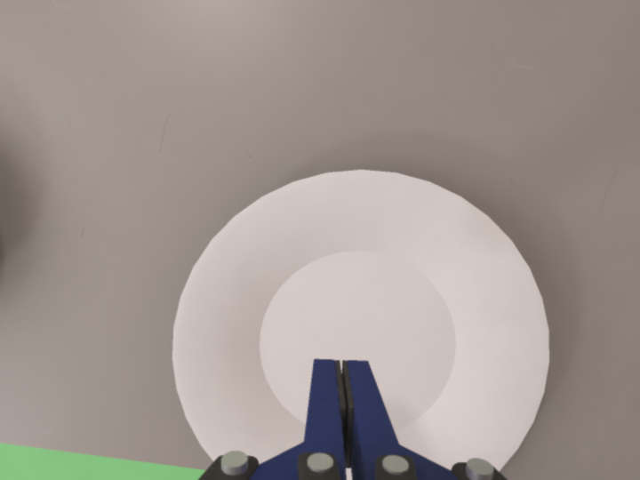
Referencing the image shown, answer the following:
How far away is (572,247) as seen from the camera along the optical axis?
0.186m

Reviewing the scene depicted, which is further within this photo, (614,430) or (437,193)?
(614,430)

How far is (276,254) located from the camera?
179mm

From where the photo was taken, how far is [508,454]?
0.597ft

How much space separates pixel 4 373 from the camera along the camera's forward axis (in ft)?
0.655

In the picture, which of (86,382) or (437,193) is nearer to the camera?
(437,193)

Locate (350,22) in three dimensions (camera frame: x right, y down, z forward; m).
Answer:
(0.011, -0.081, 0.176)

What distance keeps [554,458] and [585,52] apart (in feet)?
0.539

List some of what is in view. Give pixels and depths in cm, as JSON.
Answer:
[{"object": "plate", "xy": [371, 301], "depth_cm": 18.7}]

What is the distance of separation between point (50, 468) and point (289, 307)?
0.426 ft

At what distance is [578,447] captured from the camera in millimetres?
199

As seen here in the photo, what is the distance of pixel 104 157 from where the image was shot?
0.608ft

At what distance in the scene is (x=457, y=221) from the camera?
0.171 meters

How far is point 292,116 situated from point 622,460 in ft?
0.652

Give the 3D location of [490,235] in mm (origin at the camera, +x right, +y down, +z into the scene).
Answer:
(62, -2, 170)

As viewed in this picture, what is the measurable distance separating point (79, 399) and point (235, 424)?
0.070 metres

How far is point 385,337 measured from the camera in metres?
0.189
